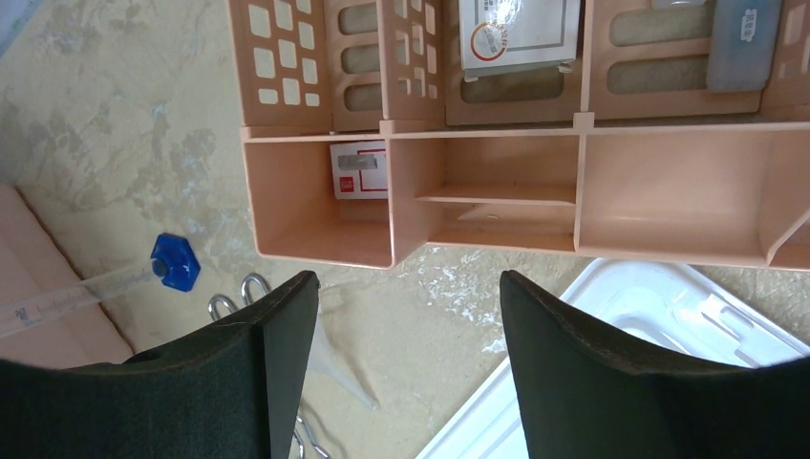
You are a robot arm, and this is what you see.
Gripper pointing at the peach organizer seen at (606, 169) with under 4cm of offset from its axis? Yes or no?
No

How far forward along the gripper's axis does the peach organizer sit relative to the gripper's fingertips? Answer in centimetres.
7.5cm

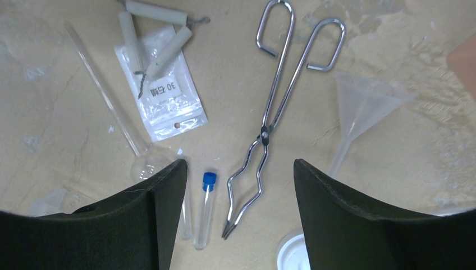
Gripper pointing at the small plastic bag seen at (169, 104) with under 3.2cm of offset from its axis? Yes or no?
No

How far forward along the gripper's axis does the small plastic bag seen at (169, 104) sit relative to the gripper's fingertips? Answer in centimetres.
8.8cm

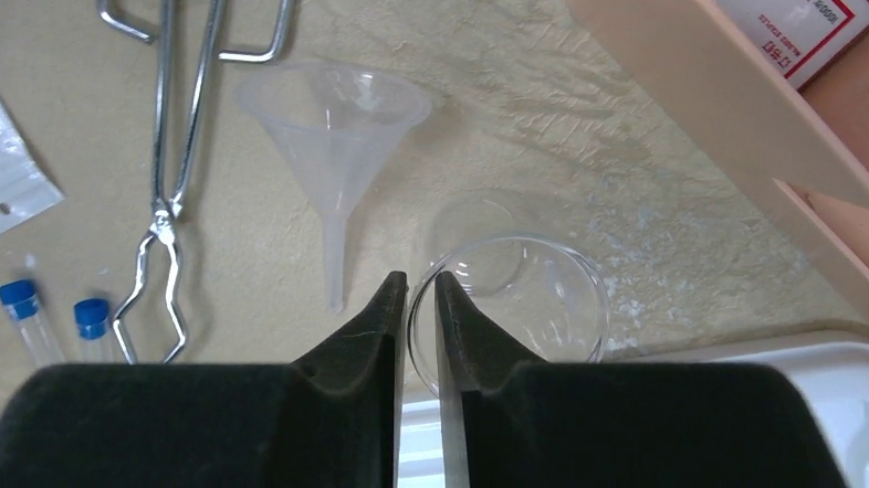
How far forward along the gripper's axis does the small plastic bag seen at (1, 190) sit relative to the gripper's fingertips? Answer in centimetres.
6.7cm

